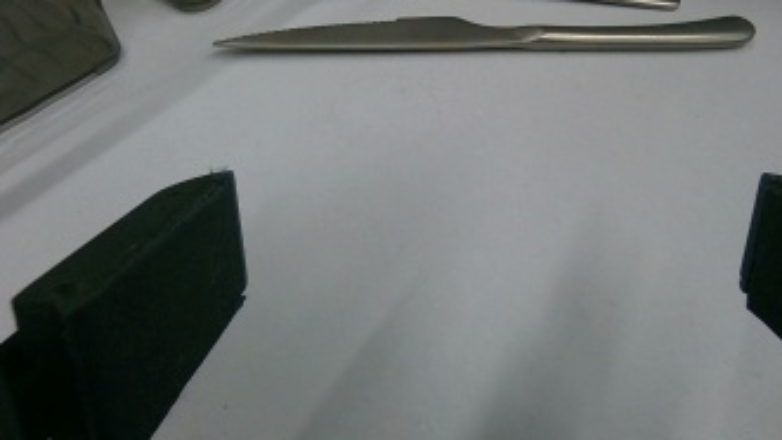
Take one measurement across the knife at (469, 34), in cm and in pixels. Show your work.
True span ~ 21.8 cm
Opposite edges: (256, 34), (752, 34)
Span in pixels = 752 - 256 = 496 px
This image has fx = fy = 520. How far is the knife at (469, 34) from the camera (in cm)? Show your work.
Distance from the camera = focal length * true span / span in pixels = 520 * 21.8 / 496 = 22.9 cm
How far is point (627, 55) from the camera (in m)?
0.225
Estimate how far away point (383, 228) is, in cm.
15.8
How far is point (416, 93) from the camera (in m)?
0.195
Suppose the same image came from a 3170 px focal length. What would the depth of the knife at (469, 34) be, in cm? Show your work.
Distance from the camera = focal length * true span / span in pixels = 3170 * 21.8 / 496 = 139.3 cm
